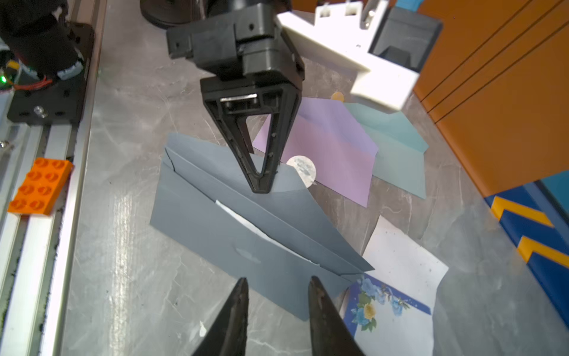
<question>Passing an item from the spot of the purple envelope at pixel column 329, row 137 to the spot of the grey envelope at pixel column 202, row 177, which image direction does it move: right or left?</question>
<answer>left</answer>
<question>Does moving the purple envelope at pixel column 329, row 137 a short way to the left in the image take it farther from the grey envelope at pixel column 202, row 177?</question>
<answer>no</answer>
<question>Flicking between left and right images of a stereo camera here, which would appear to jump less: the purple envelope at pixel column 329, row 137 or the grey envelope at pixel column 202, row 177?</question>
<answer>the purple envelope</answer>
